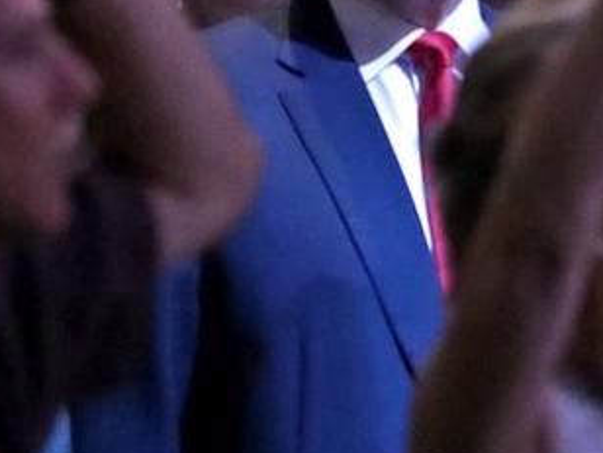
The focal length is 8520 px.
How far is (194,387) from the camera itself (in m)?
9.65

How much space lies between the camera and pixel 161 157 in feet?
23.1

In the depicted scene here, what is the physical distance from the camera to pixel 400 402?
959cm

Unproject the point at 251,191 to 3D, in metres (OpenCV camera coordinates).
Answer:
(-0.04, -0.03, 7.15)

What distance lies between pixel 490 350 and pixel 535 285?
0.06m

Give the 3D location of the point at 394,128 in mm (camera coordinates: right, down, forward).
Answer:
(110, -116, 10077)

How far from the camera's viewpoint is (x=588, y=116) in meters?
6.61

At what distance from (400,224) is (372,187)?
2.3 inches

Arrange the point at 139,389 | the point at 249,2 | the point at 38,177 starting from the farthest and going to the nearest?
the point at 249,2 → the point at 139,389 → the point at 38,177

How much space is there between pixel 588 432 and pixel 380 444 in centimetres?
263

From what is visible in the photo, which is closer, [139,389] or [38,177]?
[38,177]

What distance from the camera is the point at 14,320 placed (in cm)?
677

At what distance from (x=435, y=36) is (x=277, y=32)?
190 mm

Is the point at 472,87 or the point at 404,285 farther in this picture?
the point at 404,285

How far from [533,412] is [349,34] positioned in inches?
136

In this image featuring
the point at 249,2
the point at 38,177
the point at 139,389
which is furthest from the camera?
the point at 249,2

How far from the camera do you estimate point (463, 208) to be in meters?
7.35

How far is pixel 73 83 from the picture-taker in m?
6.51

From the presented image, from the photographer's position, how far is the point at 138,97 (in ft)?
22.9

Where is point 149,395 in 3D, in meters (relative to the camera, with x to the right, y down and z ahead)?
(-0.17, 0.19, 9.50)

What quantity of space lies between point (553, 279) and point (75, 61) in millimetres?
410

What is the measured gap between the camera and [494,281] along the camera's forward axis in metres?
6.63
